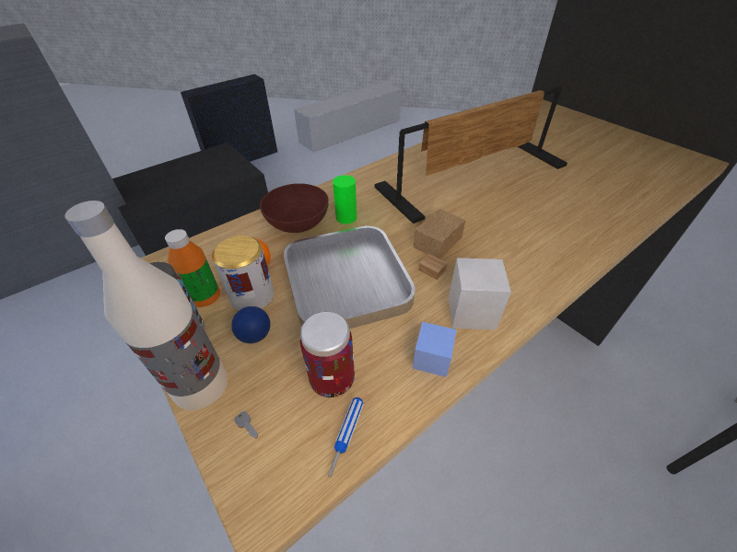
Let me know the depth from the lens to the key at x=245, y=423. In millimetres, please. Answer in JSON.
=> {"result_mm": 495}
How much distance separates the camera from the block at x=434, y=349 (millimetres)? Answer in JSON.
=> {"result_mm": 518}
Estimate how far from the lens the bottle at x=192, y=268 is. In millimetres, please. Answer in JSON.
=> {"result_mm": 580}
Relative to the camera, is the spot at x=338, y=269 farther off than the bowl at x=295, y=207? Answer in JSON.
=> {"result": false}
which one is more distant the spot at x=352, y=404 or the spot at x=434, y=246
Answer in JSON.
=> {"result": "spot at x=434, y=246"}
